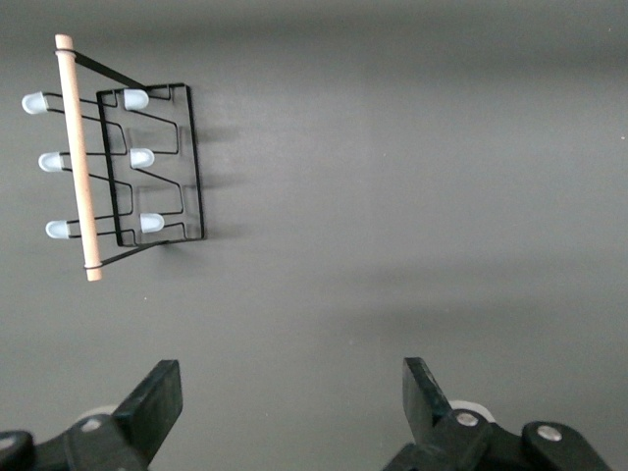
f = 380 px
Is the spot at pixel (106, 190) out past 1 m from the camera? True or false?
False.
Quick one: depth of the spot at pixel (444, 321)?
0.588 m.
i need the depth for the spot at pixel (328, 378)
0.604 m.
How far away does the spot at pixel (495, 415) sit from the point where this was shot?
0.607 m.
